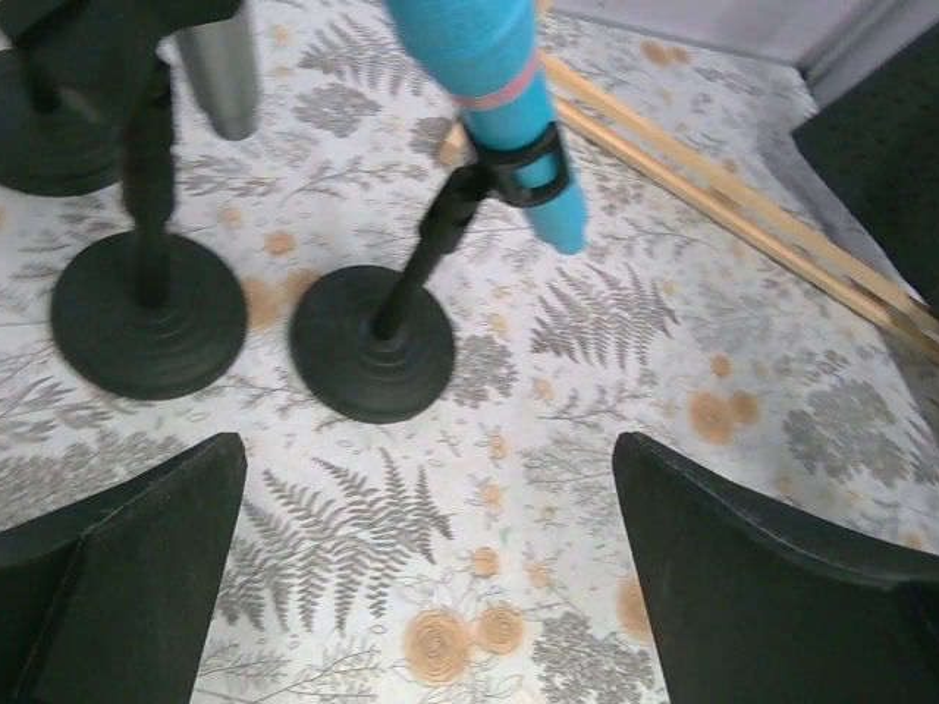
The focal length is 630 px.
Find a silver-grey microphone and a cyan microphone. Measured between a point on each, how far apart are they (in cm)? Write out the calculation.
Silver-grey microphone: pixel (217, 44), depth ~ 23.4 cm
Cyan microphone: pixel (468, 37), depth ~ 18.8 cm
Offset across the image ~ 9.4 cm
Depth offset = 23.4 - 18.8 = 4.6 cm
Straight-line distance = sqrt(offset across the image**2 + depth offset**2) = sqrt(9.4**2 + 4.6**2) = 10.5 cm
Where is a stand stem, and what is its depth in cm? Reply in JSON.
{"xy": [148, 182], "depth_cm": 26.7}
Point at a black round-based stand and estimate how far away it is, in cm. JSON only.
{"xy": [27, 140], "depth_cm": 38.3}
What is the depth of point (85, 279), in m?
0.357
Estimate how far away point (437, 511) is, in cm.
39.3
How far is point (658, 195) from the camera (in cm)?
60.7
